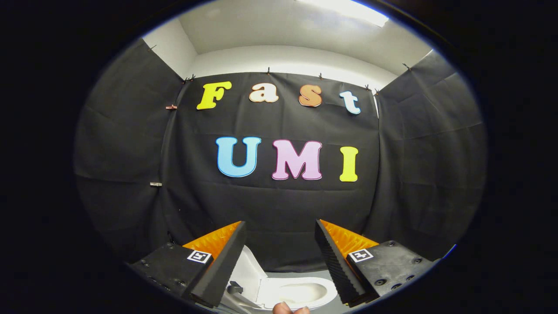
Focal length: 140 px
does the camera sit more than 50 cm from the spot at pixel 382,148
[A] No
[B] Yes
B
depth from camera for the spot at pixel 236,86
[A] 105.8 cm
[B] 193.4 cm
A
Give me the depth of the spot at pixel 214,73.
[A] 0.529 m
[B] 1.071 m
B
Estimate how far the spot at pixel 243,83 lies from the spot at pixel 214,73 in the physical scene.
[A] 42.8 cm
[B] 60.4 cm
A
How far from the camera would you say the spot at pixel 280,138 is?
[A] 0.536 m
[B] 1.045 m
B
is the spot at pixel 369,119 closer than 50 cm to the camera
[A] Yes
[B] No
B
